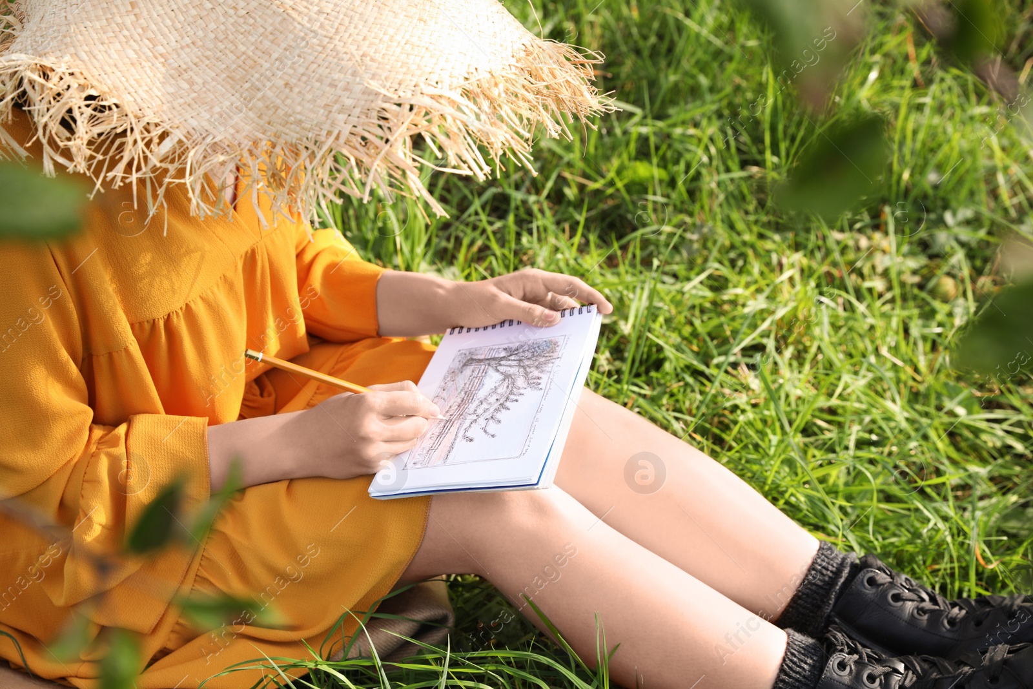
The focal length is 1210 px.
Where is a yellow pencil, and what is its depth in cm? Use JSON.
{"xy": [310, 374], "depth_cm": 95.7}
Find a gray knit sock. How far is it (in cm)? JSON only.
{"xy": [819, 591], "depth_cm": 97.9}
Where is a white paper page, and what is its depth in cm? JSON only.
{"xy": [496, 406], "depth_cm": 94.3}
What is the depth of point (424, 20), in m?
0.79
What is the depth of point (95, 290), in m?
0.85
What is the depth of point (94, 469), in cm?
85.5
